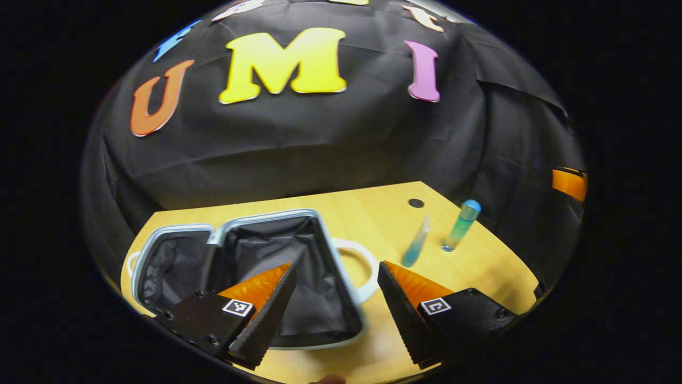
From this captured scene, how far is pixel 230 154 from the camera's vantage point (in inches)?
15.40

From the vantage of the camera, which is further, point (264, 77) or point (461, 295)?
point (264, 77)

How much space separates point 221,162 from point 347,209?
1.295 feet

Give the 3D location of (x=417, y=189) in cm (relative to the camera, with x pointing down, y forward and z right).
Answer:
(-2.4, 56.9, 27.9)

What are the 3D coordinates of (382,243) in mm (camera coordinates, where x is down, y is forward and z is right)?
(120, 349, 93)

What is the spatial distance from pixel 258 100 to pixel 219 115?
121mm

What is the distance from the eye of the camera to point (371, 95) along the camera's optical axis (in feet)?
1.330

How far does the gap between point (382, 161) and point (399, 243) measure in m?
0.310

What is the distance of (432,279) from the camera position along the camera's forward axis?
252mm

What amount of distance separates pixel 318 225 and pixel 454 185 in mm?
681

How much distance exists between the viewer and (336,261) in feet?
0.773

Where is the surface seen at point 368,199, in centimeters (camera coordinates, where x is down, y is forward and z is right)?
(1.6, 50.8, 8.6)

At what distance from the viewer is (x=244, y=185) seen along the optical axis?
1.491 ft

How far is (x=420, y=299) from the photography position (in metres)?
0.073

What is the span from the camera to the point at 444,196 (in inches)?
27.52

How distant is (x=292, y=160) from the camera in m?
0.454

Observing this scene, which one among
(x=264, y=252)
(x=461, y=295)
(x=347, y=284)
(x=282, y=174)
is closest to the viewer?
(x=461, y=295)

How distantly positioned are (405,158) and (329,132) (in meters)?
0.285

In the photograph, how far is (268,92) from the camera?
0.338m

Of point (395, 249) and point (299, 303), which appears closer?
point (299, 303)

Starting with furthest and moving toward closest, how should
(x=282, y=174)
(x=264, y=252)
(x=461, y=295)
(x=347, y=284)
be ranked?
(x=282, y=174) → (x=264, y=252) → (x=347, y=284) → (x=461, y=295)

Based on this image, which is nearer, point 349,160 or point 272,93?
point 272,93

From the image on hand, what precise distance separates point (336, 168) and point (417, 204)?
27.7 centimetres
